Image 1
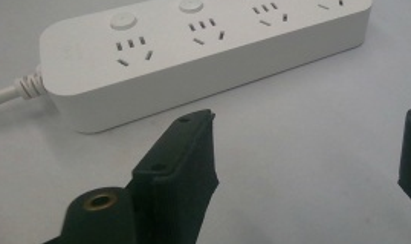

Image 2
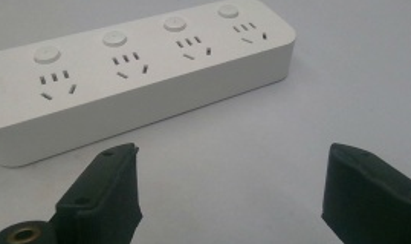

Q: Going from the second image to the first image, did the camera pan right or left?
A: left
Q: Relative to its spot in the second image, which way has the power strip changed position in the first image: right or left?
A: right
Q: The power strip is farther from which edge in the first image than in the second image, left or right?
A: left
